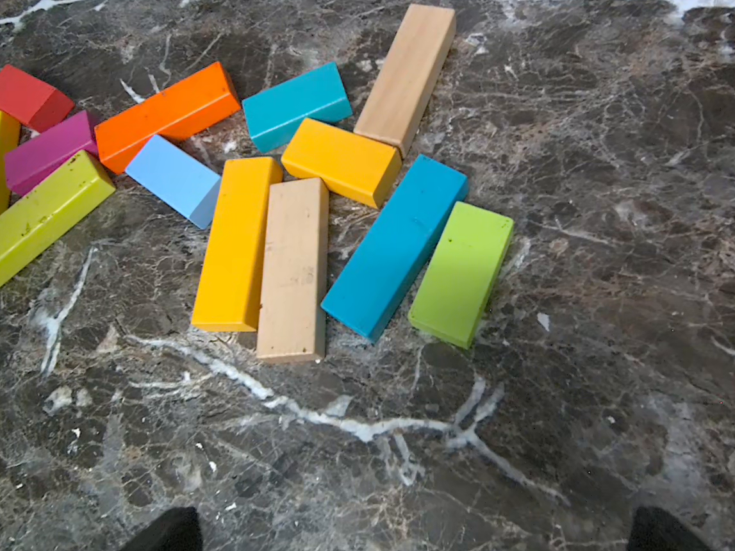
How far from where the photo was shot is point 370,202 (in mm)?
231

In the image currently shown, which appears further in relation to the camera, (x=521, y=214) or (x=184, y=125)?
(x=184, y=125)

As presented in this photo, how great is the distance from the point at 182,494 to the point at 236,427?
3.7cm

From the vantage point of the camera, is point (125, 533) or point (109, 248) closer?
point (125, 533)

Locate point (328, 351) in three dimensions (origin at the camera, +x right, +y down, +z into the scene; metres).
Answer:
(-0.018, 0.035, 0.217)

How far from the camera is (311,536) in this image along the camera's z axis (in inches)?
7.49

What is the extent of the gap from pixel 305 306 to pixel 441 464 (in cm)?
9.2

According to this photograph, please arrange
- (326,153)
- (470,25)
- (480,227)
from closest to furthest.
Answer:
(480,227) < (326,153) < (470,25)

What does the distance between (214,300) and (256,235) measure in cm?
3.7

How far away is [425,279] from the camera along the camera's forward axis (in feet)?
0.656

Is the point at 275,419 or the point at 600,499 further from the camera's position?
the point at 275,419

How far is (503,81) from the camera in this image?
0.244 meters

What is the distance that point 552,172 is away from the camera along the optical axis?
0.711 feet

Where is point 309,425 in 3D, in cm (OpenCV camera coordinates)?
(-2.6, 6.6, 20.7)

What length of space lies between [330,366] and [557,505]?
11.5 cm

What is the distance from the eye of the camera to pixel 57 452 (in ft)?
0.781

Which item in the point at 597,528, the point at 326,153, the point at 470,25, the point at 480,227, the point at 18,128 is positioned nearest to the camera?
the point at 597,528

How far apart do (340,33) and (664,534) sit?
0.977 ft

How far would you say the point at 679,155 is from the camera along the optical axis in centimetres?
20.2

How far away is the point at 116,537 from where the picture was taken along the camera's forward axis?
214 mm

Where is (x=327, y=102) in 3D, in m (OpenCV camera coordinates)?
(-0.021, -0.092, 0.252)

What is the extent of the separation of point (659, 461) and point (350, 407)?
0.435 feet

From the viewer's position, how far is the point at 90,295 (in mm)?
269
